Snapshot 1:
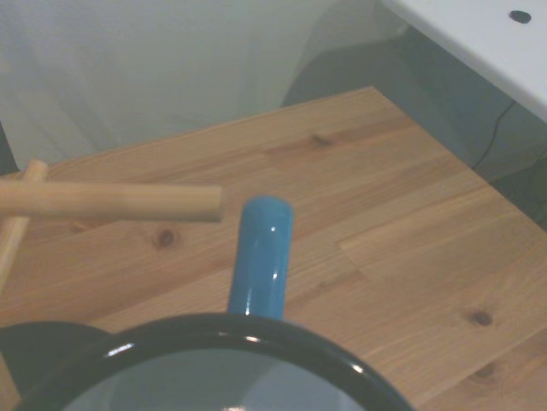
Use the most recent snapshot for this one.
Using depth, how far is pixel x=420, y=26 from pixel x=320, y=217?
I'd say 41.6 cm.
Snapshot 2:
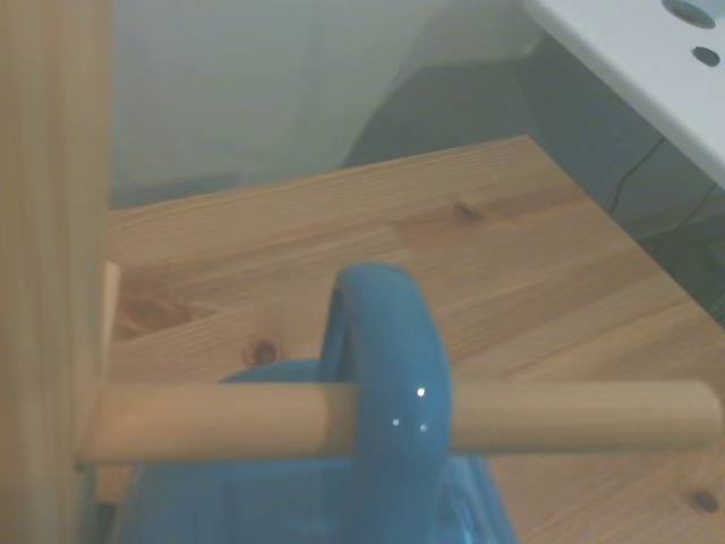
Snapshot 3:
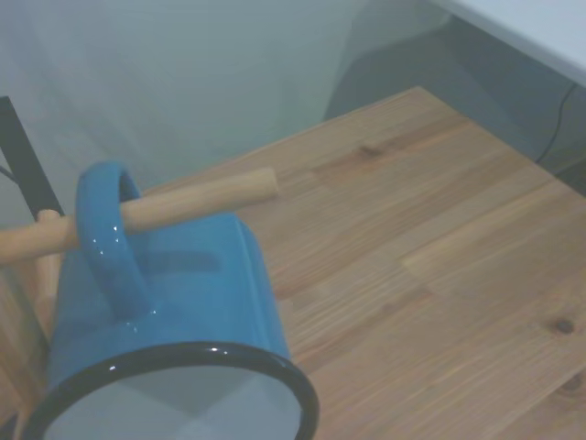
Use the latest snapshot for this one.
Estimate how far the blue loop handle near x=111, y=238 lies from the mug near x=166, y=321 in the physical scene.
2.7 cm
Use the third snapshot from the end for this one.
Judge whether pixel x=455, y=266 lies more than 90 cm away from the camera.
No
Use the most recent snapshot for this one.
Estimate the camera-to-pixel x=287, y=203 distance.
47.9 cm, roughly.
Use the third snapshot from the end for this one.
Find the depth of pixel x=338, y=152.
The camera is 51.2 cm from pixel x=338, y=152.
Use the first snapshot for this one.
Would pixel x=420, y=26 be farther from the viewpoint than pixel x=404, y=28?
No
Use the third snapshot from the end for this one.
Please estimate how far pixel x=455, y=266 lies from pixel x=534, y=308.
That's roughly 6.4 cm.
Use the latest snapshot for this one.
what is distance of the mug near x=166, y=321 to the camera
Roughly 15.6 cm from the viewpoint.
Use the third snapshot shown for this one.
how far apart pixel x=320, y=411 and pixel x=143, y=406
Somewhere around 21.1 cm.
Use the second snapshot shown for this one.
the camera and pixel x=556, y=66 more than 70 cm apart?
Yes
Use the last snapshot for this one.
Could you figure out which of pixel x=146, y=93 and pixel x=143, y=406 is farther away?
That would be pixel x=146, y=93.
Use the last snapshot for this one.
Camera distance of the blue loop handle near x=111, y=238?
I'd say 14.8 cm.
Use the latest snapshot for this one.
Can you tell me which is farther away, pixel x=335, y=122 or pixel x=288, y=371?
Pixel x=335, y=122, by depth.
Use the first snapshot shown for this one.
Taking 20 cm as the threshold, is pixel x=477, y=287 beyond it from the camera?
Yes
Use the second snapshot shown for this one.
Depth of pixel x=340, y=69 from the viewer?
Roughly 83.4 cm.
